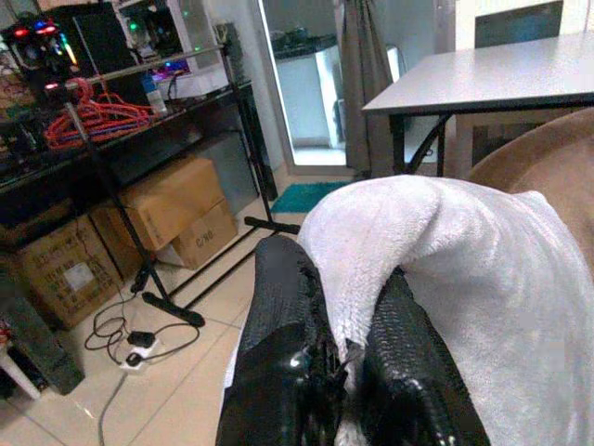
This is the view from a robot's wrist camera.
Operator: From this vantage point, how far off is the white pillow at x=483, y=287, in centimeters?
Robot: 9.3
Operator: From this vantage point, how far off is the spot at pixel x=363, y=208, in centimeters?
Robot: 7.7
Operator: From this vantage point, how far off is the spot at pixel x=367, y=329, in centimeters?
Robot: 6.3
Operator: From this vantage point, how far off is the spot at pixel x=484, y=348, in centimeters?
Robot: 9.9
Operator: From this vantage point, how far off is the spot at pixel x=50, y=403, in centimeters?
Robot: 119.9
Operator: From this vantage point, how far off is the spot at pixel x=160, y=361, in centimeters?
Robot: 123.6
